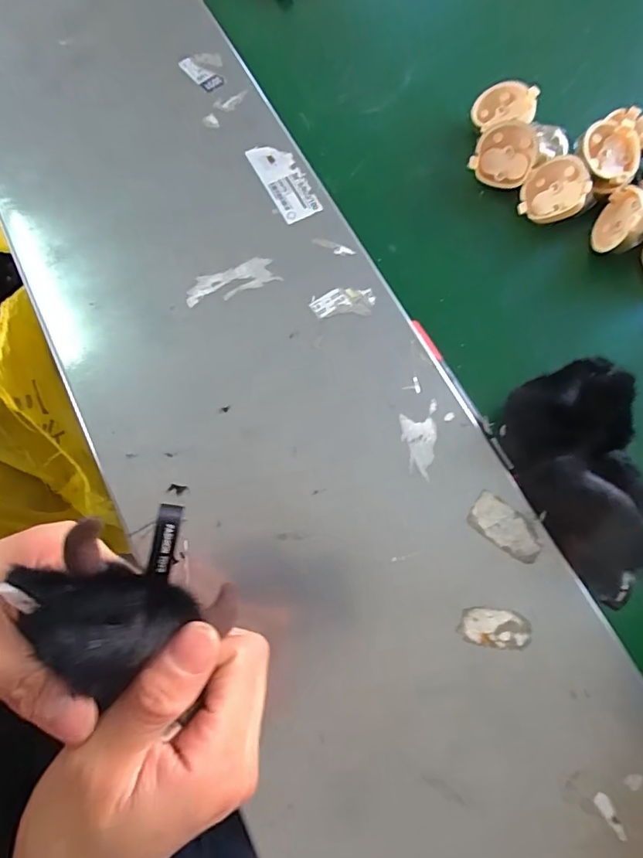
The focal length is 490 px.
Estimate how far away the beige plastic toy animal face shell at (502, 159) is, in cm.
40.9
